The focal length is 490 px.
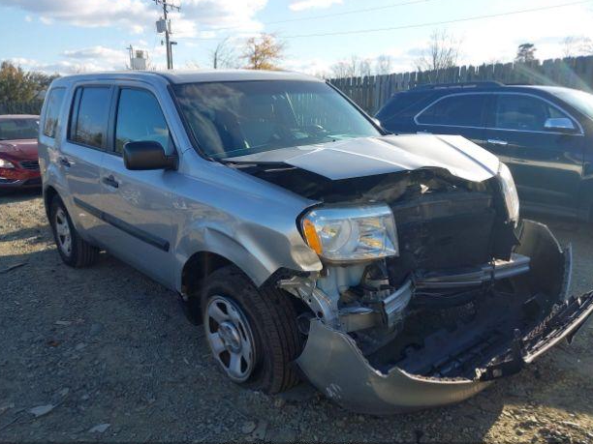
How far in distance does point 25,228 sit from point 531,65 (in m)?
10.5

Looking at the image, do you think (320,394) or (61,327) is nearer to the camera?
(320,394)

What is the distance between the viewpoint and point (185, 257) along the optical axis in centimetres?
315

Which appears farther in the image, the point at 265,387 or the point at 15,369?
the point at 15,369

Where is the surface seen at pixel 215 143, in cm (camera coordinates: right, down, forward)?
(-53, -52, 324)

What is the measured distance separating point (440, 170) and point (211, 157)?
1.41 metres

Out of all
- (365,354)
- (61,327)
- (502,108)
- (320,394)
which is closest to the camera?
(365,354)

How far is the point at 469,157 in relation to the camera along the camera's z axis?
10.1 ft

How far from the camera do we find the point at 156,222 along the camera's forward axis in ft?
11.2

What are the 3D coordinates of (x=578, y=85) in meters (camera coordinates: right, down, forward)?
(5.96, -2.88, 10.28)

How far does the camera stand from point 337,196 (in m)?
2.65

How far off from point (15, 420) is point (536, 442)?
2.89 meters

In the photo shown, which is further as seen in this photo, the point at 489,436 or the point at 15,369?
the point at 15,369

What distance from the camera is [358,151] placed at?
2.94 meters

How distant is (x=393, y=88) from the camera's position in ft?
42.3

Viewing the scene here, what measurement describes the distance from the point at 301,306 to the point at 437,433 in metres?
0.98

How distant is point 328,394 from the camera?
2342 millimetres

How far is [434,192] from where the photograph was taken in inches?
113

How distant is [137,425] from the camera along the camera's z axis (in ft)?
9.05

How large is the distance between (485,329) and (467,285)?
321 millimetres

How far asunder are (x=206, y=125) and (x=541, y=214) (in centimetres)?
453

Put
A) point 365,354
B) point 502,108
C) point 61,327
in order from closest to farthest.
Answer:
point 365,354, point 61,327, point 502,108

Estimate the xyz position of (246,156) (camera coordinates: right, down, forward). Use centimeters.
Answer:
(-32, -43, 318)
